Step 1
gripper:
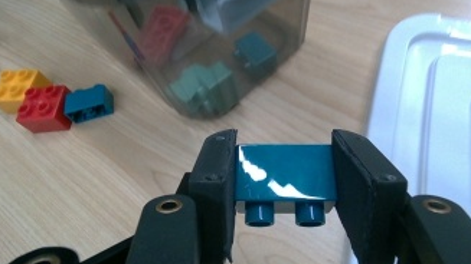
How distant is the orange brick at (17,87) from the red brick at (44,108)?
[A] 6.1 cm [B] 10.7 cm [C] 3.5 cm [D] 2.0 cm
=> [C] 3.5 cm
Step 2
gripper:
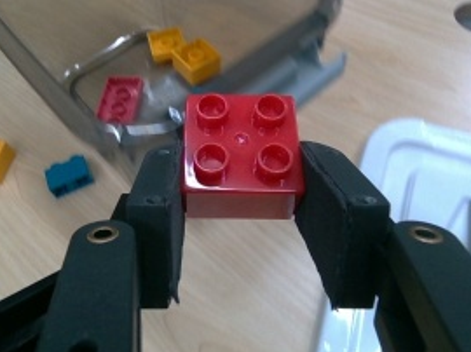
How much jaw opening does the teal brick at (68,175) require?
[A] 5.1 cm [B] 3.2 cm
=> [B] 3.2 cm
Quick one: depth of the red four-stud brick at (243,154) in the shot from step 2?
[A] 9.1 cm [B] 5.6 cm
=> [A] 9.1 cm
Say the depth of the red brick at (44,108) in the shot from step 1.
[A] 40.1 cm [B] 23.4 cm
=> [B] 23.4 cm
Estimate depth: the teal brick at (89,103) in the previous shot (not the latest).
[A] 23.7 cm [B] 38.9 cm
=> [A] 23.7 cm
